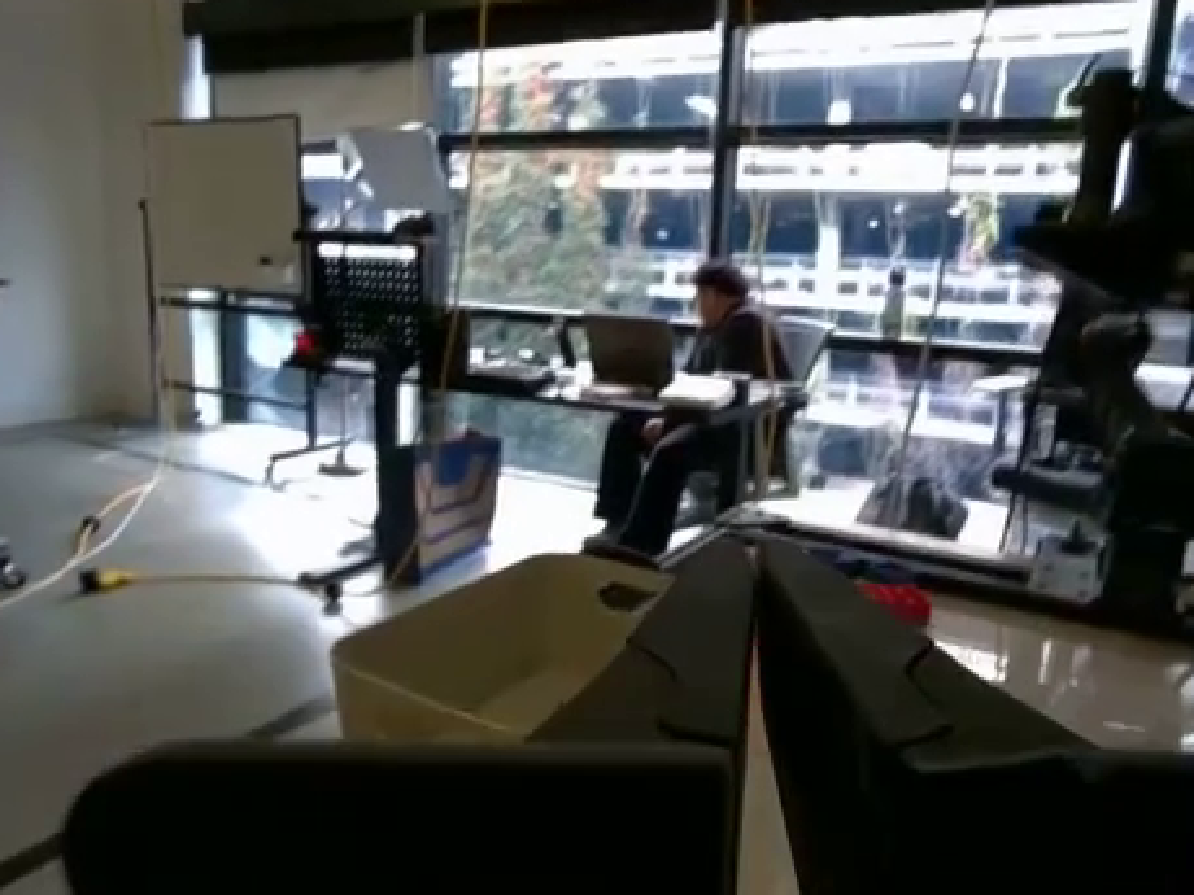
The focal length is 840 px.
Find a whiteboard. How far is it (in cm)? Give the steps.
Location: (221, 164)
Edges: (221, 121), (229, 289)
Apparent size = sqrt((229 - 221)**2 + (289 - 121)**2) = 168 px
Actual size ~ 75.8 cm
Distance from the camera = focal length * actual size / apparent size = 840 * 75.8 / 168 = 379.0 cm
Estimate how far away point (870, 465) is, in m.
3.513
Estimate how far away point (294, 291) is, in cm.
271.0
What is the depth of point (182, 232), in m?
3.762
